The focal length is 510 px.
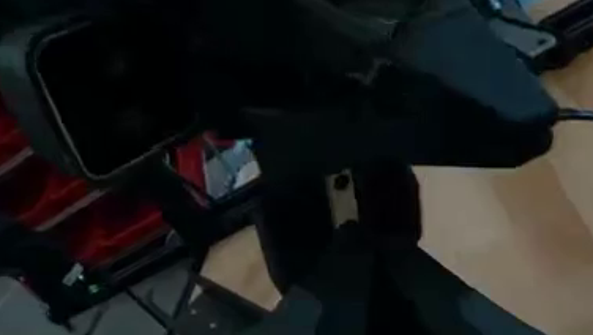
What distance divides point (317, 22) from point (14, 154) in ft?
8.253

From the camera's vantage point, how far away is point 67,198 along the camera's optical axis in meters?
2.365

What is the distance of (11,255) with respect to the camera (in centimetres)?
66.7

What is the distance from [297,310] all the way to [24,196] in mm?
2702

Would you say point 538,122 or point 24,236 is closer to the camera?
point 538,122

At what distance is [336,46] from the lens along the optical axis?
0.399ft

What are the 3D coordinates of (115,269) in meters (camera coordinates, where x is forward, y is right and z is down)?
(0.733, -0.254, 0.143)

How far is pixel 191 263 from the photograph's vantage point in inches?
24.70

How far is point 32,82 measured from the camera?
13.0 cm

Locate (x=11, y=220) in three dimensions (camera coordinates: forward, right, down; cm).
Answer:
(67.5, -36.8, 6.8)

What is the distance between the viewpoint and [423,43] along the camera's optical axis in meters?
0.117

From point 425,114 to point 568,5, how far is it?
0.509 m

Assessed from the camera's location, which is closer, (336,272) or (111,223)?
(336,272)

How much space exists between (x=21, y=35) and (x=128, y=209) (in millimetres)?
2441

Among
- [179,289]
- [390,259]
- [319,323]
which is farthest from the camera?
[179,289]

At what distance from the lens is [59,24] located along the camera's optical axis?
13.5 centimetres

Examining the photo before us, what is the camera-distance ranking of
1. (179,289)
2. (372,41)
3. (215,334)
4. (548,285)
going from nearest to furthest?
1. (372,41)
2. (548,285)
3. (215,334)
4. (179,289)

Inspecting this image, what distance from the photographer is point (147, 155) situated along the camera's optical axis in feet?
0.515

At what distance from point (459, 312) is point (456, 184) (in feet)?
1.268

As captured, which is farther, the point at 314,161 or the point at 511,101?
the point at 314,161

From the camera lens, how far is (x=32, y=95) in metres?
0.133

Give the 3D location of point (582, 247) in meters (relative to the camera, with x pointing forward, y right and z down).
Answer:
(0.306, 0.176, 0.049)
